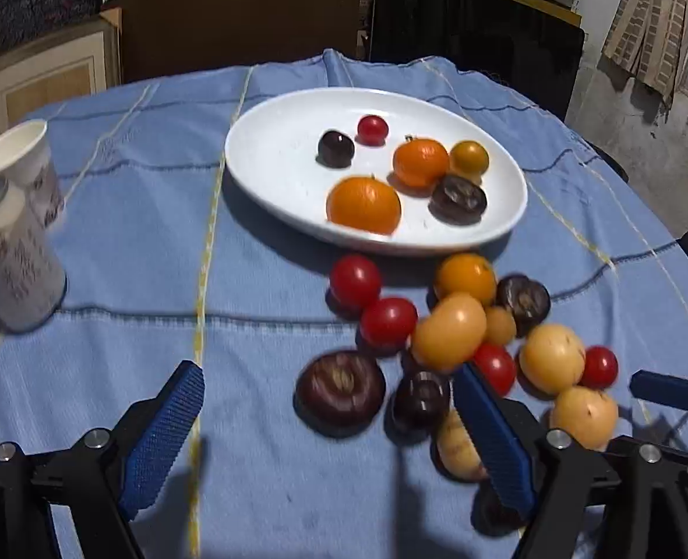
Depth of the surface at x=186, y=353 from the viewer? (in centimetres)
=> 18.0
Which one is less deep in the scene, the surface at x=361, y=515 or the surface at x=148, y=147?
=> surface at x=361, y=515
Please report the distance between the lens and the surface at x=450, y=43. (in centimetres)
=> 104.3
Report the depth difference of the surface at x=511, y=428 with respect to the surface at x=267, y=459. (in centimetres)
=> -7.4
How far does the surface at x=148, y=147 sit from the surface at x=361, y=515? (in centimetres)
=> 36.9
